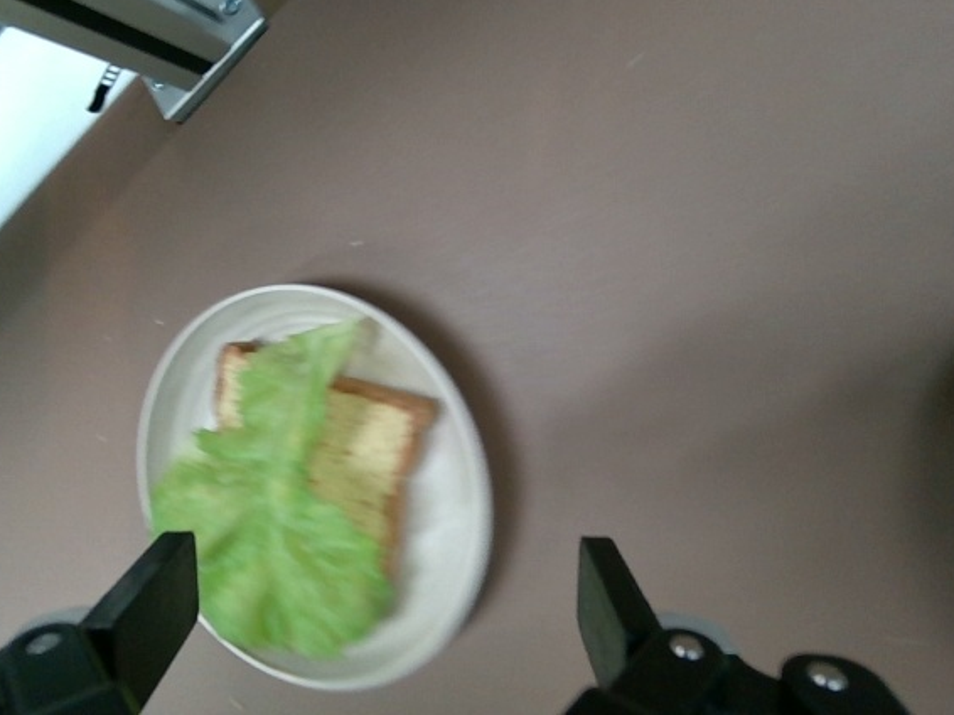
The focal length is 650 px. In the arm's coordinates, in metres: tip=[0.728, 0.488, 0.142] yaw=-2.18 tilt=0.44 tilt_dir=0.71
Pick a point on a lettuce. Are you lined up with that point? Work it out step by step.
Lettuce: at (267, 532)
Going straight down, the gripper lands at: (543, 439)
Gap right in the image ≈ -0.120 m
Gap up in the image ≈ -0.043 m
Image right, in the arm's axes = (cos(yaw), sin(yaw)) = (cos(-2.18), sin(-2.18)) = (-0.572, -0.820)
Image up, in the arm's axes = (-sin(yaw), cos(yaw)) = (0.820, -0.572)
Move = gap right × image right + gap up × image up = -0.120 × (-0.572, -0.820) + (-0.043) × (0.820, -0.572) = (0.033, 0.123) m
Goal = tip + move = (0.728, 0.488) + (0.033, 0.123) = (0.761, 0.611) m
Length of the move = √(0.033² + 0.123²) = 0.127 m
Lined up (within 0.02 m)? 0.127 ≥ 0.02, so no
